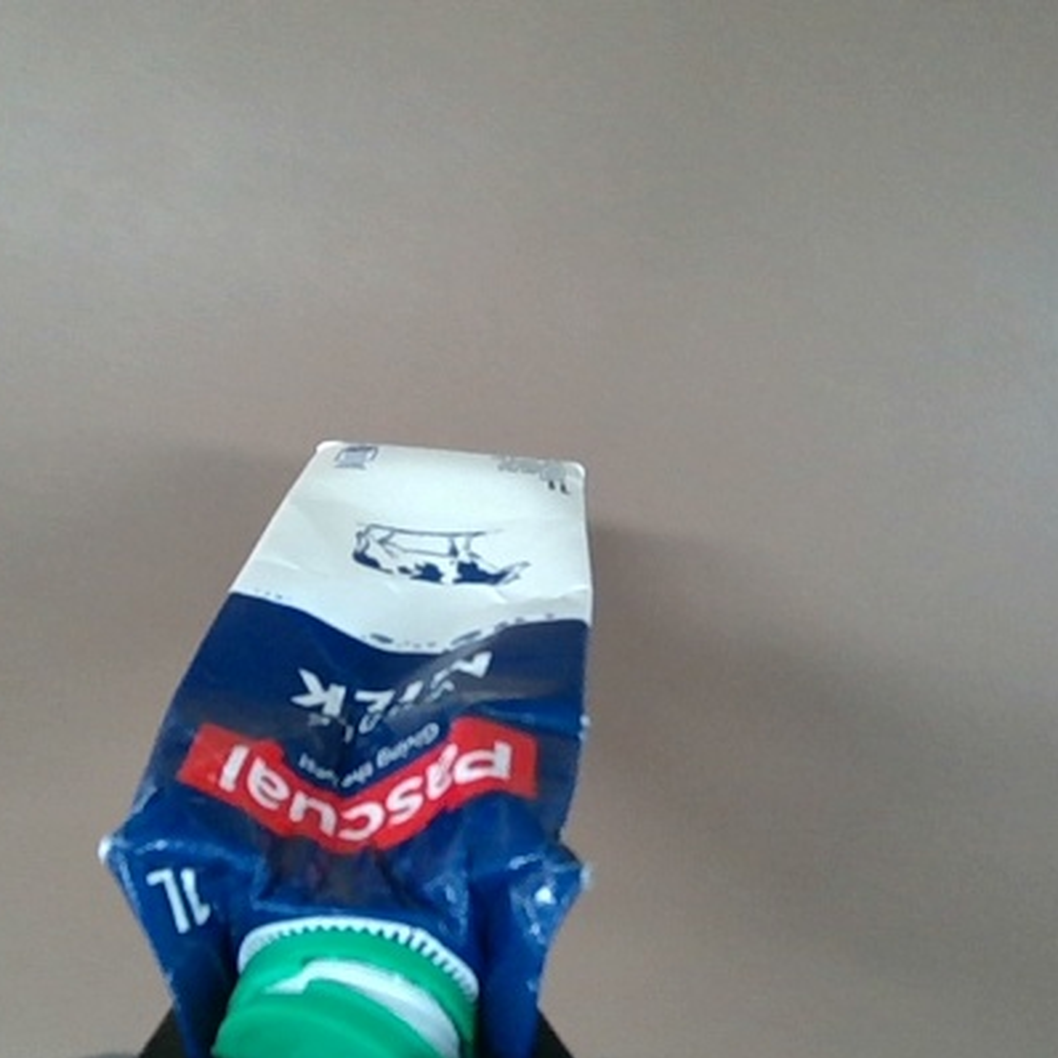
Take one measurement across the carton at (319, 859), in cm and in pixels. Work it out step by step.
Physical span: about 5.4 cm
Endpoints: (102, 855), (580, 865)
Apparent span = sqrt((580 - 102)^2 + (865 - 855)^2) = 478 px
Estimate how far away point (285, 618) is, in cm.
17.0
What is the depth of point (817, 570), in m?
0.411
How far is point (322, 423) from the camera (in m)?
0.408
